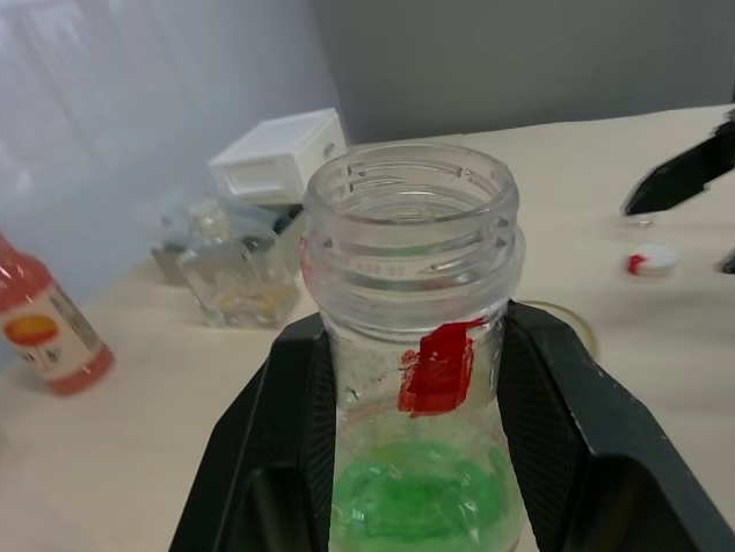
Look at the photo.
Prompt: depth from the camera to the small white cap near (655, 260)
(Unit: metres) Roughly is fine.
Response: Its depth is about 0.39 metres.

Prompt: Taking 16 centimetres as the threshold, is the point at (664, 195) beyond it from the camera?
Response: Yes

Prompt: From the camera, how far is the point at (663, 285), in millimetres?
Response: Approximately 373 millimetres.

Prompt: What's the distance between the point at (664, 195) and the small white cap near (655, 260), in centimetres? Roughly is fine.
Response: Approximately 12 centimetres.

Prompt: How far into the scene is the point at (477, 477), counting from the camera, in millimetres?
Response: 93 millimetres from the camera.

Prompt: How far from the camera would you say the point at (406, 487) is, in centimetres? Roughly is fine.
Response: 9 centimetres.

